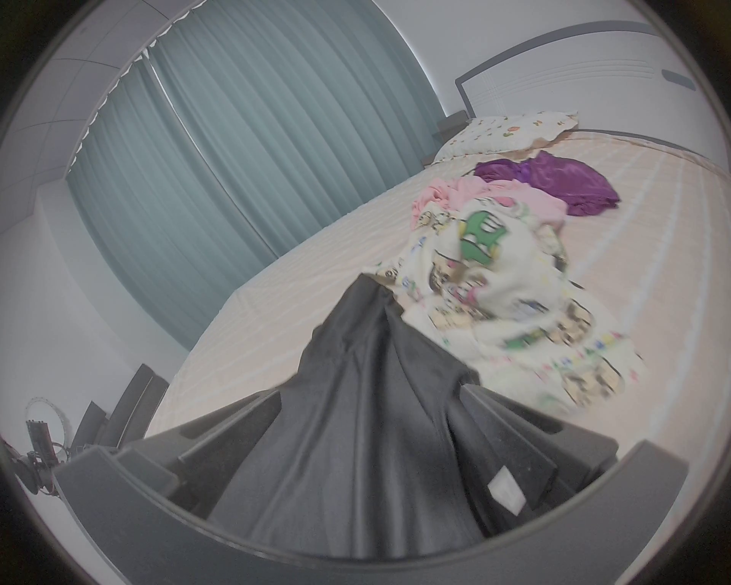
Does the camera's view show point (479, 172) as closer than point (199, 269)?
Yes

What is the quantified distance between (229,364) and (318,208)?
48.91 inches

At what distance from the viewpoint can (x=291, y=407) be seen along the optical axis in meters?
0.216

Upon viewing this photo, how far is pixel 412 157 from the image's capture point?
1312 mm

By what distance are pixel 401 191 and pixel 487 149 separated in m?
0.421

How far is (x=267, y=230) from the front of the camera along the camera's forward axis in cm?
136.7

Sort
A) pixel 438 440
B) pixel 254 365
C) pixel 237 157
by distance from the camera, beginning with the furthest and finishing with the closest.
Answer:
pixel 237 157 > pixel 254 365 > pixel 438 440

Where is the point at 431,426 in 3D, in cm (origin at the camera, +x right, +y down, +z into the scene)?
(5.1, 10.2, 12.9)

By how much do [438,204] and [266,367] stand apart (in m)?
0.419

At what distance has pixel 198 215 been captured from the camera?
46.81 inches

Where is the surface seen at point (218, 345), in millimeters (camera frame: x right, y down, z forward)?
(-497, 177, 564)

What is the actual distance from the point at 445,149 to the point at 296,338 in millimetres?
1185

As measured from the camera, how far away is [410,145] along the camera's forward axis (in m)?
1.267

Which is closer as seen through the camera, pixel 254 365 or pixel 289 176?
pixel 254 365

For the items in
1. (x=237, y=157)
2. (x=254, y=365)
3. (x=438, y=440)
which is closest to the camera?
(x=438, y=440)

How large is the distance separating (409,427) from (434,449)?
0.028 meters

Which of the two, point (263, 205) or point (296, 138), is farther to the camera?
point (263, 205)

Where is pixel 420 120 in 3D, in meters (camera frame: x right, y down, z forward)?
(0.428, -1.323, 1.184)

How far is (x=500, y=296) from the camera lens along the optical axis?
0.389 feet

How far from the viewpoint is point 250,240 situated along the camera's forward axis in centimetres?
137.5

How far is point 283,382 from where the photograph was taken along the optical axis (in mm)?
261

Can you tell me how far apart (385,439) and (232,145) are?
67.84 inches

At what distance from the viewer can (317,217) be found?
1393 mm
